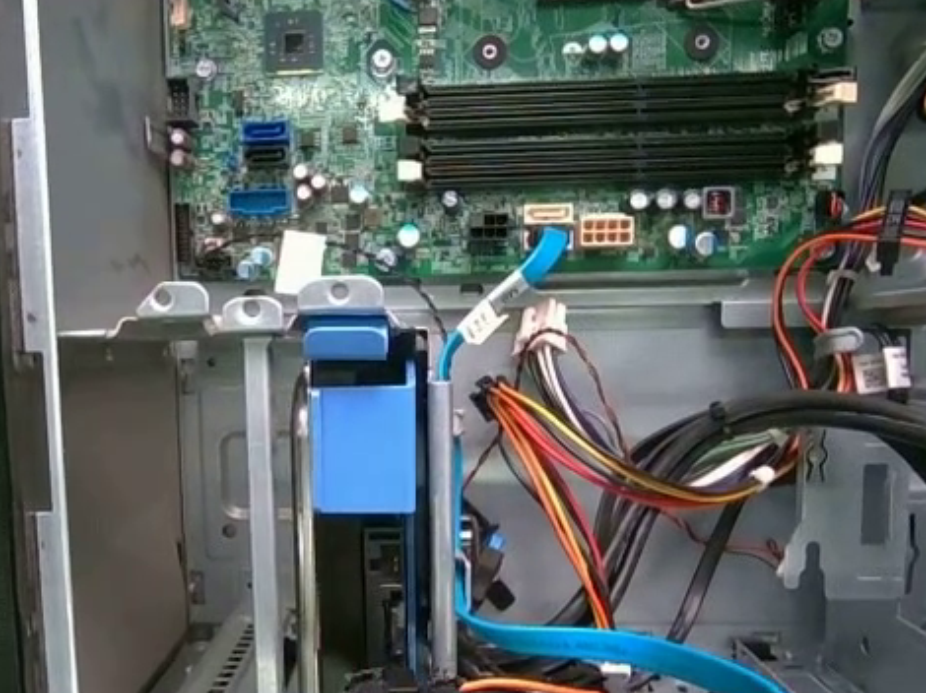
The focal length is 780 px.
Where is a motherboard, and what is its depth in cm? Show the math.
Position in the image: (412, 101)
Endpoints: (170, 108), (840, 108)
Size in the image = 840 − 170 = 670 px
Real size ≈ 23.8 cm
Distance from the camera = focal length × real size / size in the image = 780 × 23.8 / 670 = 27.7 cm
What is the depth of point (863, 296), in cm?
26.1
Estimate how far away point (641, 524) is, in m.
0.259
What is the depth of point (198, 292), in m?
0.159
